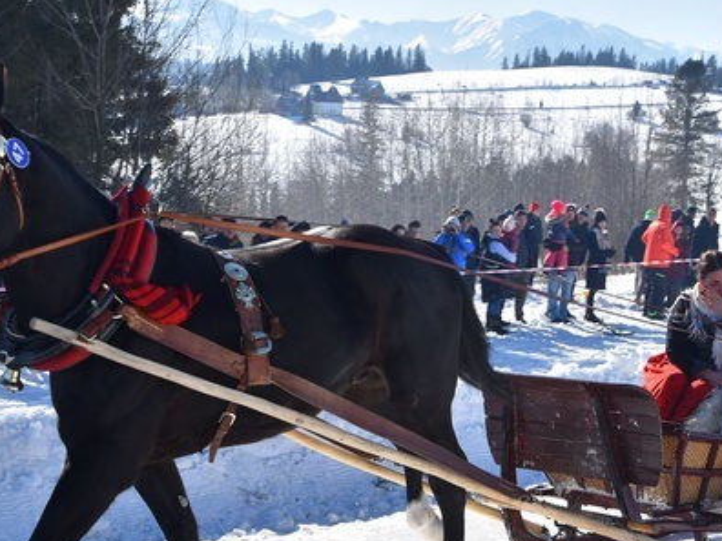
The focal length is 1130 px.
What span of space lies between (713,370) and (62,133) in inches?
551

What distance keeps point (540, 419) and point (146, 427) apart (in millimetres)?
2680

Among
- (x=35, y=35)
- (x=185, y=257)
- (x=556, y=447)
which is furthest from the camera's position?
(x=35, y=35)

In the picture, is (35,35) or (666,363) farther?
(35,35)

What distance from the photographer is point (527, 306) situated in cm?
1937

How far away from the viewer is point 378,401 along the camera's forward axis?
602 centimetres

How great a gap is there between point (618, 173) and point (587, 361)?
153 ft

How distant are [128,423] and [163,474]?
2.50 feet

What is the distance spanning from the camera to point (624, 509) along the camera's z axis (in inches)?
237

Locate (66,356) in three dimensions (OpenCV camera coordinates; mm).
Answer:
(-1147, 334, 4371)

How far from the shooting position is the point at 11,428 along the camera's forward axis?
8.24 metres

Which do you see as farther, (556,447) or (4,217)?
(556,447)

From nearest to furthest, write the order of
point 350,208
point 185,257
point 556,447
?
point 185,257
point 556,447
point 350,208

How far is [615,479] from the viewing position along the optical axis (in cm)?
607

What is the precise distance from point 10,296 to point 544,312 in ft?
48.3

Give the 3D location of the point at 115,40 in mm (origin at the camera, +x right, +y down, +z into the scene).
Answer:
(-3869, -3619, 17906)

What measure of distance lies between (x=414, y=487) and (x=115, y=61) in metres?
13.2

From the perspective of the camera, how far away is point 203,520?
8012mm

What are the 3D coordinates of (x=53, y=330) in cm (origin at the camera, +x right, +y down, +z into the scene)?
(-118, 23, 430)

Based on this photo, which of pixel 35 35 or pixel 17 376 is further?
pixel 35 35

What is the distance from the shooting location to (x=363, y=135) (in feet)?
195

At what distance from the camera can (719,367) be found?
692 centimetres

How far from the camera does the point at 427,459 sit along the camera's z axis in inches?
217
